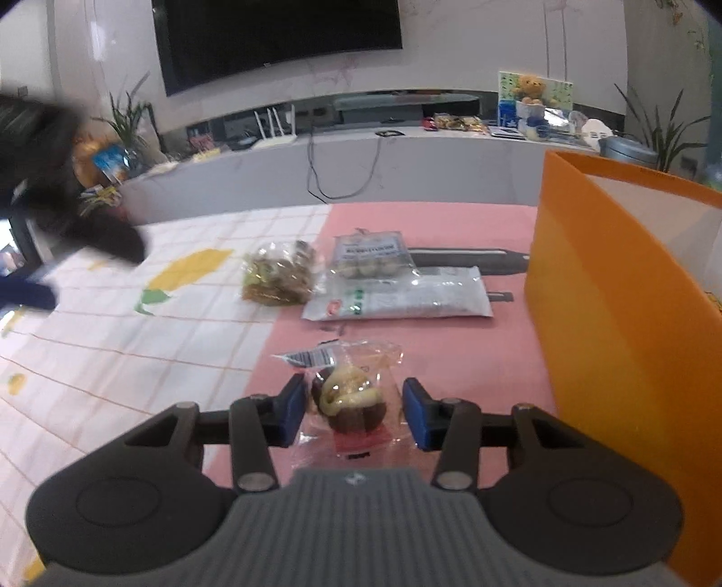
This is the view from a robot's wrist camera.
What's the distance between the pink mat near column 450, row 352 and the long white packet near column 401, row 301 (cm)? 5.1 cm
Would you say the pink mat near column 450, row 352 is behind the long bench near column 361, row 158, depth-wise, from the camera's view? no
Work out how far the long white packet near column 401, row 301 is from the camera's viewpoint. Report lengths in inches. 9.3 in
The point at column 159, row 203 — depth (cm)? 159.9 cm
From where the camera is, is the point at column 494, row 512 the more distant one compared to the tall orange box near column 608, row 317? no
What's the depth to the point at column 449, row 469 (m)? 0.061 m
